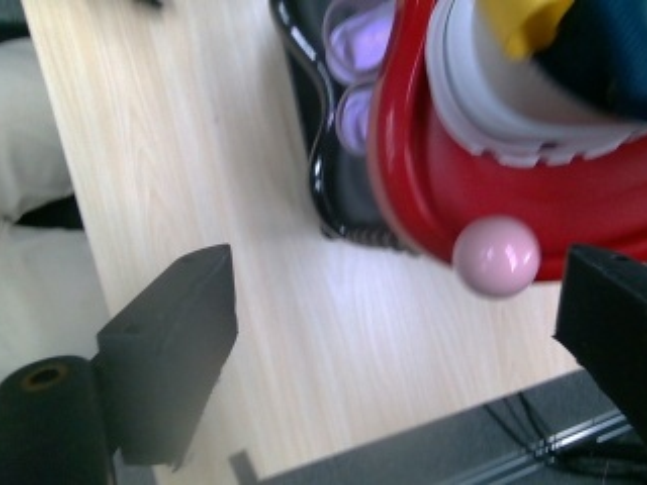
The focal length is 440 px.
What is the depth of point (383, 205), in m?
0.191
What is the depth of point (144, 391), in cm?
6.6
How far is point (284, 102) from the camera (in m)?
0.472
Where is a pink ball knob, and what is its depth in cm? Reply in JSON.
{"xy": [496, 255], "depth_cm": 15.6}
